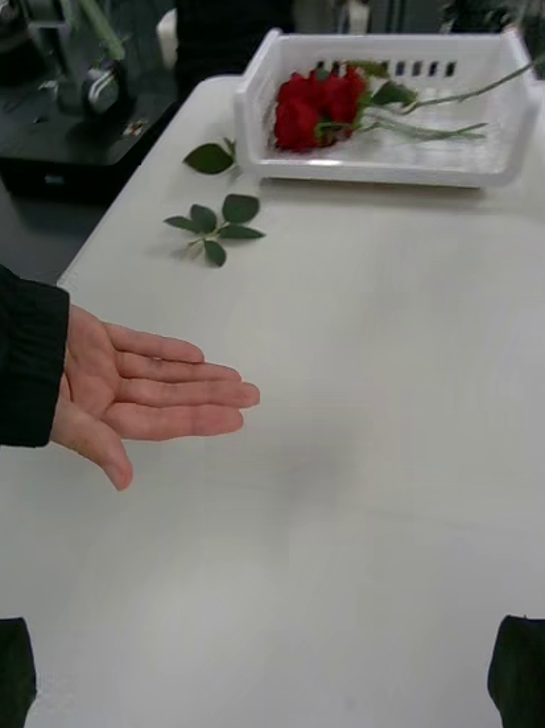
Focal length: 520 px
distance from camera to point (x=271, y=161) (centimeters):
69
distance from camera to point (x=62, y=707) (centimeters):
31
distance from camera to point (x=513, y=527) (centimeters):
38
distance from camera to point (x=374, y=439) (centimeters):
44
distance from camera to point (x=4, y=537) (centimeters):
39
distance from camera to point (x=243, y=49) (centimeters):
141
